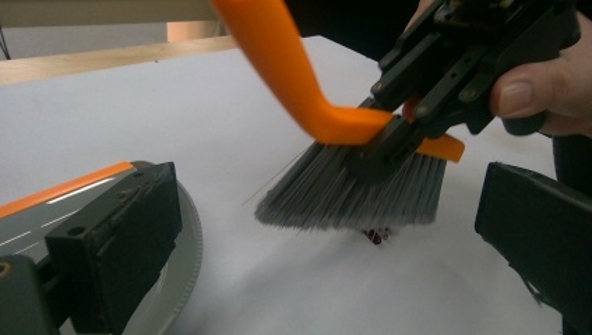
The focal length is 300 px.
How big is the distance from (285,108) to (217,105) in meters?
0.229

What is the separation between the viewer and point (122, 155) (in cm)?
25.5

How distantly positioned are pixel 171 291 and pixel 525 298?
0.254 m

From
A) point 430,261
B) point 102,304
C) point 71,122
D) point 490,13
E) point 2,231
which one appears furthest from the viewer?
point 71,122

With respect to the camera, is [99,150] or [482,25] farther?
[99,150]

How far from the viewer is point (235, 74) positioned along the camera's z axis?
1.408 feet

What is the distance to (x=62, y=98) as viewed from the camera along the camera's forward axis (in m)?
0.299

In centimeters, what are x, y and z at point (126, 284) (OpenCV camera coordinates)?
(-3.6, 2.5, 6.4)

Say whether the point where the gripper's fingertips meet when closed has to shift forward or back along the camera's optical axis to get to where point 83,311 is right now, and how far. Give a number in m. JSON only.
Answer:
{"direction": "back", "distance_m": 0.054}

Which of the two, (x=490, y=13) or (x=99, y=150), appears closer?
(x=490, y=13)

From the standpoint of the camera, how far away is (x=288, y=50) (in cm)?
12.6

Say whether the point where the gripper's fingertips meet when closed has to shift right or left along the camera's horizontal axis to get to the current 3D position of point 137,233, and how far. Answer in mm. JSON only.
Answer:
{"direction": "left", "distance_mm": 45}

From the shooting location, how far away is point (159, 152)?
0.268 m

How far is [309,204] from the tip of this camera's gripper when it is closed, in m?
0.061

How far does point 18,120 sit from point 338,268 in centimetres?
29.7

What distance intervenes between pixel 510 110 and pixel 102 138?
29.8cm

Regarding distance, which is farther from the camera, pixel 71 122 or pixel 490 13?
pixel 71 122

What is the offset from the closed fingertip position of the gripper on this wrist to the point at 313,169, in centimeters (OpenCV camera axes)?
(0.0, -0.1, 5.5)

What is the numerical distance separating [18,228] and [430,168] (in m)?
0.258

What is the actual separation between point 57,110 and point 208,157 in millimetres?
151

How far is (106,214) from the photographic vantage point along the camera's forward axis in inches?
2.40

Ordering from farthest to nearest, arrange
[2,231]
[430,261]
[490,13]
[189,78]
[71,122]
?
[189,78] > [71,122] > [430,261] > [2,231] > [490,13]

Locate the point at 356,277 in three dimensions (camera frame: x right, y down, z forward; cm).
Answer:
(4.3, 7.7, 21.2)

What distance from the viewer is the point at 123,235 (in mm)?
63

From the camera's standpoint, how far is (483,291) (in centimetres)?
22.6

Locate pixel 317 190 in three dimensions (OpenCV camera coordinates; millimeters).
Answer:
(12, 13, 169)

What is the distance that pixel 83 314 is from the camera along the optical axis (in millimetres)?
58
